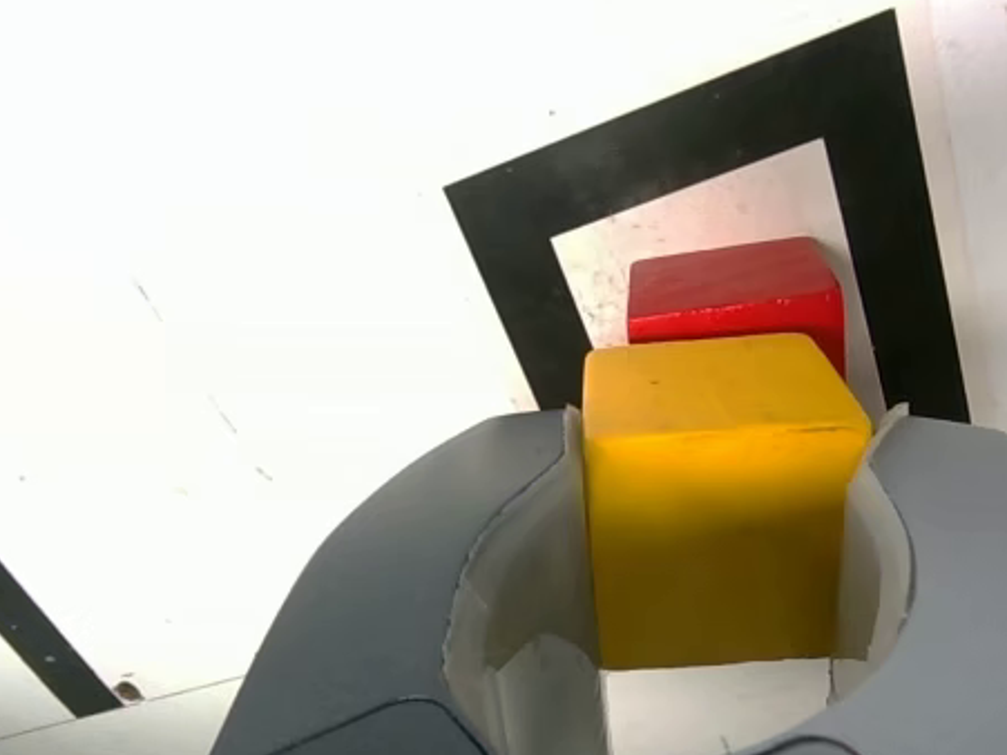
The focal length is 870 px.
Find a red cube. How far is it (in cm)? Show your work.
Position in the image: (775, 287)
Edge pixels: (628, 306), (842, 306)
Size in pixels = 842 − 628 = 214 px
Physical size ≈ 3.9 cm
Distance from the camera = focal length × physical size ÷ size in pixels = 870 × 3.9 ÷ 214 = 15.9 cm
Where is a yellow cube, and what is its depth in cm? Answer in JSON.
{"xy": [724, 445], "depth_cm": 11.3}
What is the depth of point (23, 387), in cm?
22.4
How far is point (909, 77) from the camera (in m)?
0.17
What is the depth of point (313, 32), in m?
0.18
